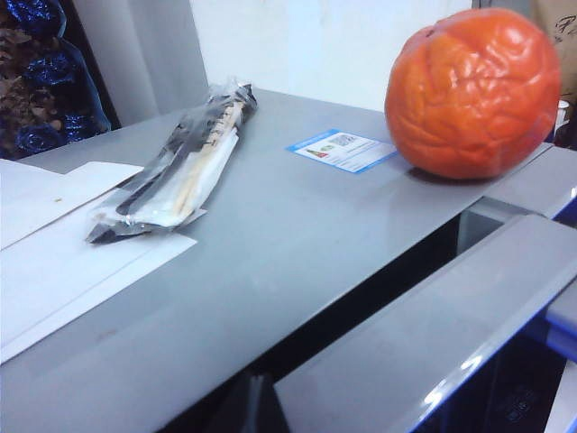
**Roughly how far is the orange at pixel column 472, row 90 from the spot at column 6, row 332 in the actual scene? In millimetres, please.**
I get 192 mm.

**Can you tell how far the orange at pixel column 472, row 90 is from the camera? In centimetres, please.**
About 16.1 cm from the camera.

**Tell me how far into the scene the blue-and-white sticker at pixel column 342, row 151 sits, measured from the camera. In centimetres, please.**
Approximately 25.3 cm.

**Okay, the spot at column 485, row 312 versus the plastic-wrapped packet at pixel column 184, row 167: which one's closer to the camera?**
The spot at column 485, row 312 is in front.

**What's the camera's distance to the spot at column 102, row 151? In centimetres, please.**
Maybe 30.2 cm.

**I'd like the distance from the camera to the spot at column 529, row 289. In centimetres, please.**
About 13.8 cm.

